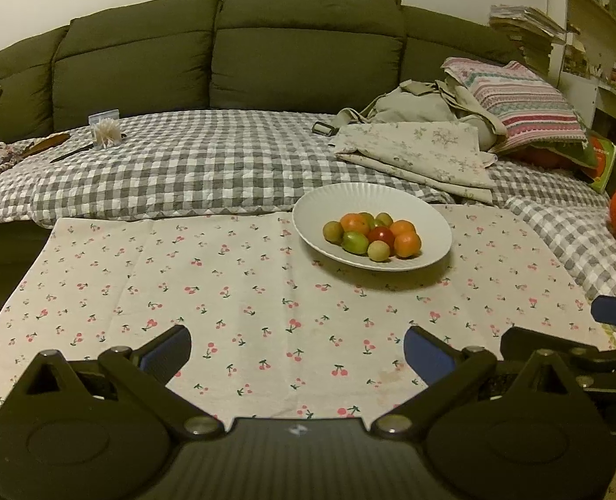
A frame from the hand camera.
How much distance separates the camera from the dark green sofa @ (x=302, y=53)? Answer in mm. about 833mm
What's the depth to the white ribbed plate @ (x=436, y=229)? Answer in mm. about 426mm
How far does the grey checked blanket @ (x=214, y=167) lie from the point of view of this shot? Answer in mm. about 491mm
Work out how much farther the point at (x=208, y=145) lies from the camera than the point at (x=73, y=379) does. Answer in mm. about 477mm
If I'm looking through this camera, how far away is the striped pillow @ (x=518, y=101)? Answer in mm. about 603mm
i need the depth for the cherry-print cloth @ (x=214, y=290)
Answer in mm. about 358mm
